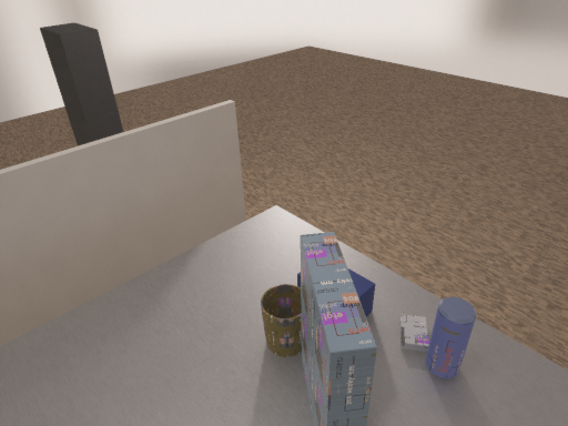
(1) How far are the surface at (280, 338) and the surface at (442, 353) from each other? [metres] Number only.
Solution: 0.25
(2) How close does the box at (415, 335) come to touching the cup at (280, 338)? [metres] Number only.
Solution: 0.16
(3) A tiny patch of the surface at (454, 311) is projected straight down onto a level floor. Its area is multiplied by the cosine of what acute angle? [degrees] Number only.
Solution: 1
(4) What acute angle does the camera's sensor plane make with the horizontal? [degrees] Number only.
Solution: 57
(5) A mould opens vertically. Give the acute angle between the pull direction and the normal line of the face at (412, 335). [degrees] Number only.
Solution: 0
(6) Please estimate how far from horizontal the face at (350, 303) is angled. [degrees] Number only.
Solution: 0
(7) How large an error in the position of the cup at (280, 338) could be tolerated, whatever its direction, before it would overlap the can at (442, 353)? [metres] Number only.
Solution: 0.19
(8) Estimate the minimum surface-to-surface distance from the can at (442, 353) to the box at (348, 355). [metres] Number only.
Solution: 0.15
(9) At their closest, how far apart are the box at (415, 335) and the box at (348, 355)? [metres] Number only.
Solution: 0.12
